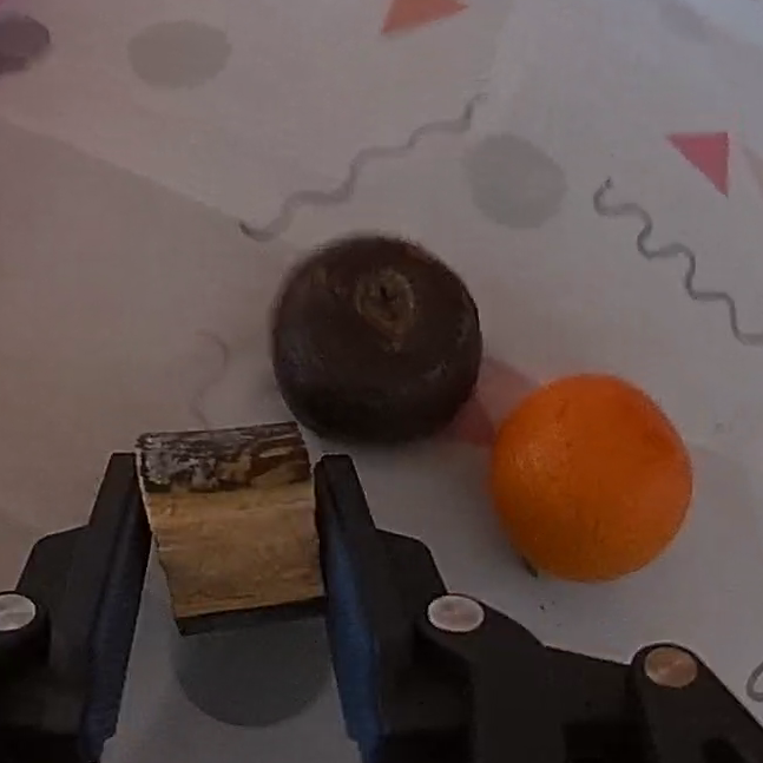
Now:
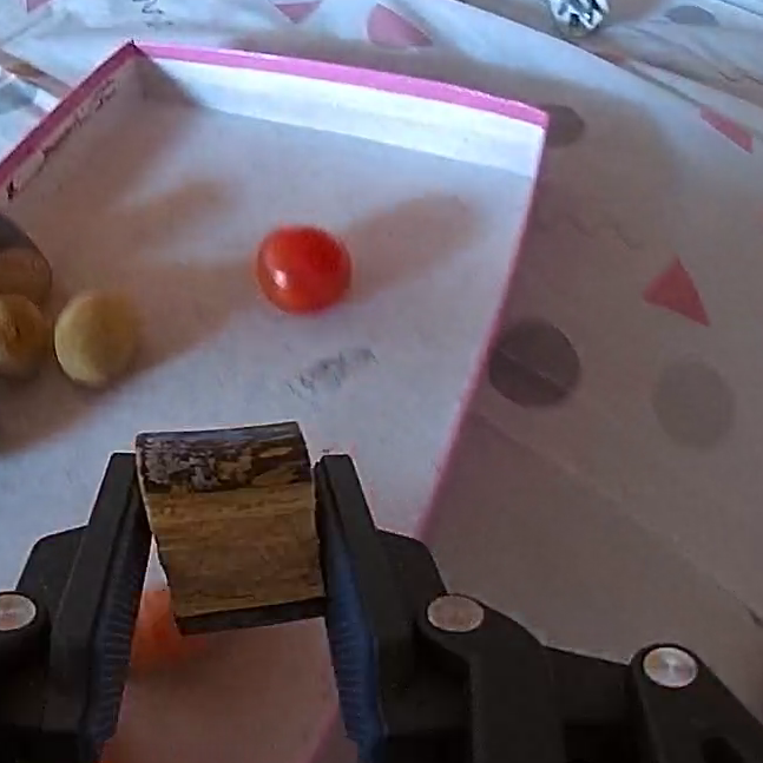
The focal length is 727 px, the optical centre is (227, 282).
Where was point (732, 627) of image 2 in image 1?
[216, 243]
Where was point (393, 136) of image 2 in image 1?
out of view
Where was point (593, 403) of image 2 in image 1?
[58, 67]
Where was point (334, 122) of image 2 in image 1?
out of view
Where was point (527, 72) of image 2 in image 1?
out of view
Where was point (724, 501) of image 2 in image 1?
[206, 126]
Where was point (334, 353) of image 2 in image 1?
out of view
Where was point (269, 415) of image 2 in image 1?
out of view
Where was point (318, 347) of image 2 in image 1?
out of view
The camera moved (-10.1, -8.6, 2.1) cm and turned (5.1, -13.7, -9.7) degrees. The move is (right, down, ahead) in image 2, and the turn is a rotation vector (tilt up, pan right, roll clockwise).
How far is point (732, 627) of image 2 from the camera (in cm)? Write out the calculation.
In image 1: (216, 243)
Lens distortion: too large to triangulate
Depth by eye ≈ 14.8 cm
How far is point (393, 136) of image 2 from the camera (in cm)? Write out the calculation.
In image 1: out of view, so can't triangulate
Depth by eye ≈ 27.7 cm
